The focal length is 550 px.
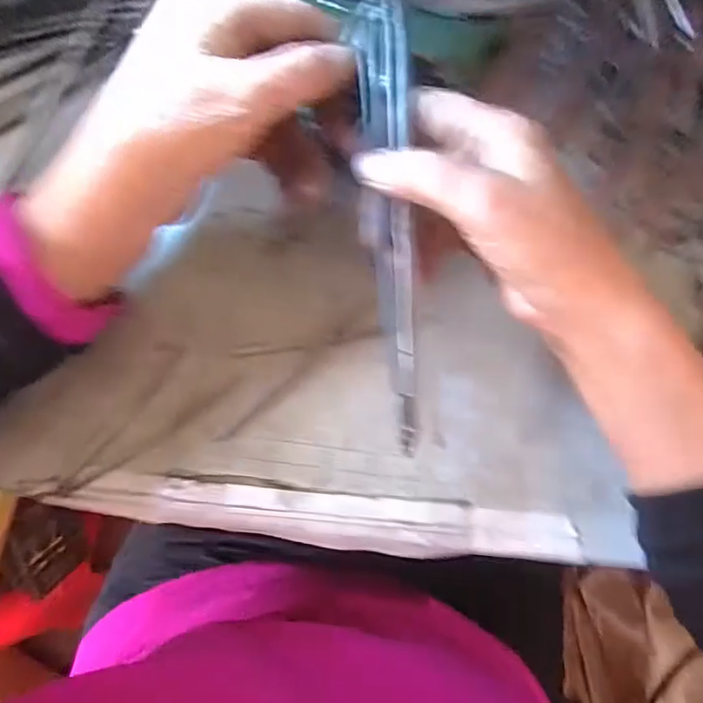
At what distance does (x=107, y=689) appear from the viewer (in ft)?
0.72

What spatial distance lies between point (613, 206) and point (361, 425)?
0.18 meters

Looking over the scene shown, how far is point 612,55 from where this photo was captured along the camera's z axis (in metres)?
0.31

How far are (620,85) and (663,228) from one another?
84 mm

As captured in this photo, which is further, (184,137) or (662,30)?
(662,30)

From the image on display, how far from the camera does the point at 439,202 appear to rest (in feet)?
0.70

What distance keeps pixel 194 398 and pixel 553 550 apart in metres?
0.19

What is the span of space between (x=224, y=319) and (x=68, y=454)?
96 mm

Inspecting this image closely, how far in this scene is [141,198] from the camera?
0.22m

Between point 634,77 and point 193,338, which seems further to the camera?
point 634,77

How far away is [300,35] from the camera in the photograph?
231 mm

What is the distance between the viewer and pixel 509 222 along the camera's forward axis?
0.680 feet

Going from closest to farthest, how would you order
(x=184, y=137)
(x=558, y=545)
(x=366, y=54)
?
(x=184, y=137) → (x=366, y=54) → (x=558, y=545)

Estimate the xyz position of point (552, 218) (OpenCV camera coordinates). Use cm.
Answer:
(7.6, -5.0, 20.5)

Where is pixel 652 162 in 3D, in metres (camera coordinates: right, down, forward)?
(0.167, -0.105, 0.302)

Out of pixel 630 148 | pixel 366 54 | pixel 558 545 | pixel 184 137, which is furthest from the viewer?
pixel 630 148

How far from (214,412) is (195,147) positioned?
0.12 metres

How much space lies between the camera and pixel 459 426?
274mm

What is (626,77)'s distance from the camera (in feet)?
1.00

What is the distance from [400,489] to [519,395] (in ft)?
0.25

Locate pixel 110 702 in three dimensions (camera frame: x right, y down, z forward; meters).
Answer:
(-0.093, 0.136, 0.212)

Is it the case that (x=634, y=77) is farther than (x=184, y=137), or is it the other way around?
(x=634, y=77)

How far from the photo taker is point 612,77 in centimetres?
30.6
